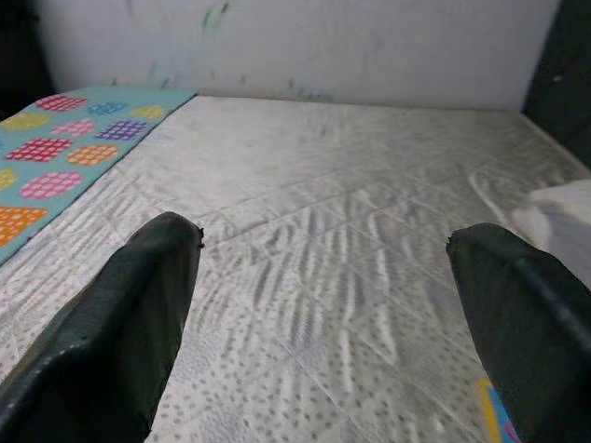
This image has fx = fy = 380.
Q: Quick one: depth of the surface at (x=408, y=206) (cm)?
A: The surface at (x=408, y=206) sits about 85.4 centimeters away.
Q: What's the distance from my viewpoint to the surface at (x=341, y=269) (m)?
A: Around 0.672 meters.
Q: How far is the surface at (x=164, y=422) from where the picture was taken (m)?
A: Close to 0.448 meters.
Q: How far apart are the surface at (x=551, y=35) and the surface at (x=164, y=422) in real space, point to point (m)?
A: 1.497 meters
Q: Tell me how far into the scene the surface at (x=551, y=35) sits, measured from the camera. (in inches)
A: 48.2 inches, roughly.
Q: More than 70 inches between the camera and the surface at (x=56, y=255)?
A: No
